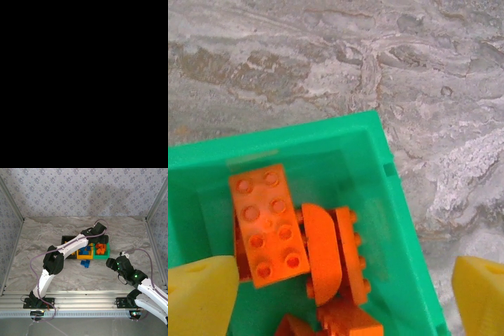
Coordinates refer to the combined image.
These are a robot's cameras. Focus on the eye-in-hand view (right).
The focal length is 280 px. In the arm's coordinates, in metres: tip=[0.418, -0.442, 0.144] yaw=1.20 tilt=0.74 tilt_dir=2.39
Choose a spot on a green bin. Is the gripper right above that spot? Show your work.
Green bin: pixel (177, 165)
Spot straight below the gripper: (305, 256)
Offset right in the image: about -0.064 m
Offset up in the image: about 0.041 m
Image right, in the arm's axes = (cos(yaw), sin(yaw)) = (cos(1.20), sin(1.20)) = (0.362, 0.932)
Image up, in the arm's axes = (-sin(yaw), cos(yaw)) = (-0.932, 0.362)
Move = offset right * image right + offset up * image up = -0.064 * (0.362, 0.932) + 0.041 * (-0.932, 0.362) = (-0.061, -0.045) m
Target = tip + move = (0.418, -0.442) + (-0.061, -0.045) = (0.357, -0.487) m
Length of the move = sqrt((-0.061)^2 + (-0.045)^2) = 0.076 m
Lined up (within 0.02 m)? 0.076 >= 0.02, so no
